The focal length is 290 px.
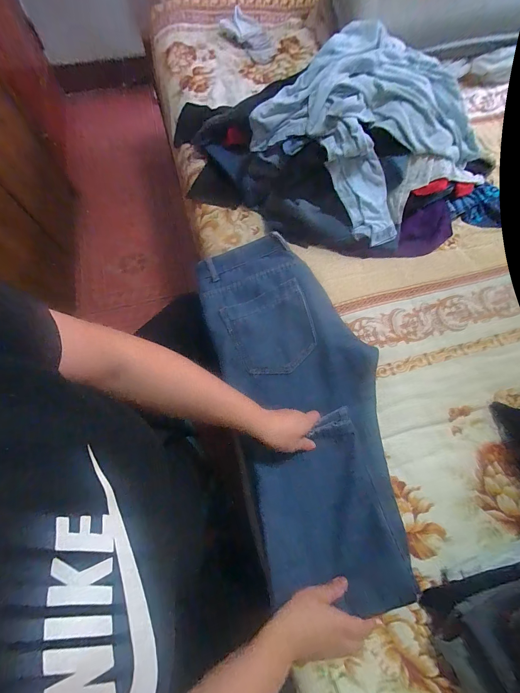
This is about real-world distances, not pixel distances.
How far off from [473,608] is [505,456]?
0.241 m

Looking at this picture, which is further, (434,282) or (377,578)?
(434,282)

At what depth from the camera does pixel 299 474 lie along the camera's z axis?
450 mm

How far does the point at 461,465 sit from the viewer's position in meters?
0.476

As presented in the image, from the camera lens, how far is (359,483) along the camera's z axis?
1.480 feet

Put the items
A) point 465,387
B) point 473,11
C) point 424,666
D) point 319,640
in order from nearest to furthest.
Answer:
point 319,640 < point 424,666 < point 465,387 < point 473,11

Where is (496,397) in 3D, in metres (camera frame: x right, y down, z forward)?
(0.429, 0.093, 0.523)

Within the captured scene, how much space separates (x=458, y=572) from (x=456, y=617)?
0.191 ft

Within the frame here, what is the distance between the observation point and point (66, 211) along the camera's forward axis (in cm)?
117.4

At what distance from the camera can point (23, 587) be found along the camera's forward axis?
14.5cm

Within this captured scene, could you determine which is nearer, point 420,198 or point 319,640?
point 319,640

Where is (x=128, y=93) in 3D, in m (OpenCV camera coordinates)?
(-0.752, -1.444, 1.644)

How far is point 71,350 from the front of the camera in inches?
9.87

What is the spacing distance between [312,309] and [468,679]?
0.527m

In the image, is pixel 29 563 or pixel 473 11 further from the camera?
pixel 473 11

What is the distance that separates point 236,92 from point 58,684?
1134mm

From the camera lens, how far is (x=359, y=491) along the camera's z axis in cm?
44.8

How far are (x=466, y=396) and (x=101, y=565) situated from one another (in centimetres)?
58.7

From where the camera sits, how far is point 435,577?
0.408 meters

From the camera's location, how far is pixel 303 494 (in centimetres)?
44.4

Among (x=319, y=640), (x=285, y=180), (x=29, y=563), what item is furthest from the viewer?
(x=285, y=180)

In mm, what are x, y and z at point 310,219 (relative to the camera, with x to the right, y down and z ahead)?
(108, -270, 614)

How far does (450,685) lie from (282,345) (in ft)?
1.616
